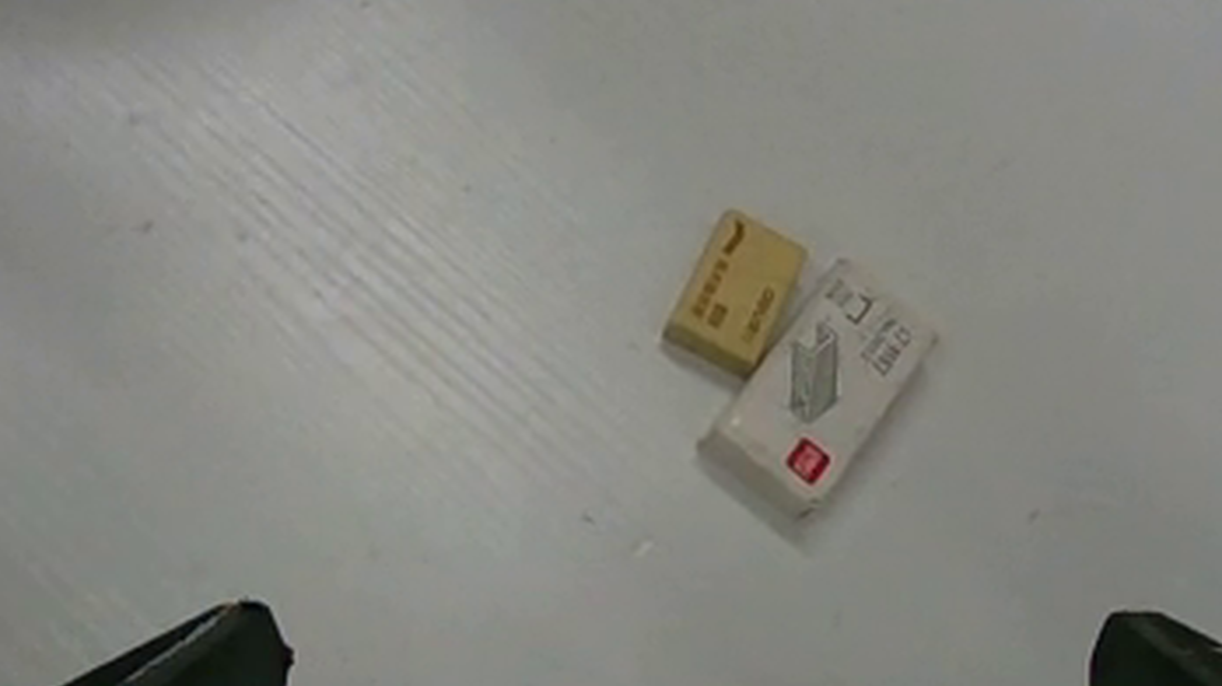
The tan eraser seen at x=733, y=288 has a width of 2 cm.
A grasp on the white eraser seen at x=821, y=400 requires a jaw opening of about 3 cm.
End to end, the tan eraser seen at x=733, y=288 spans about 3 cm.
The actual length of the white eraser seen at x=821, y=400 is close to 6 cm.
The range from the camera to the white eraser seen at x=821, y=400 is 31 cm.
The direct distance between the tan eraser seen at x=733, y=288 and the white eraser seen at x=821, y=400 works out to 3 cm.
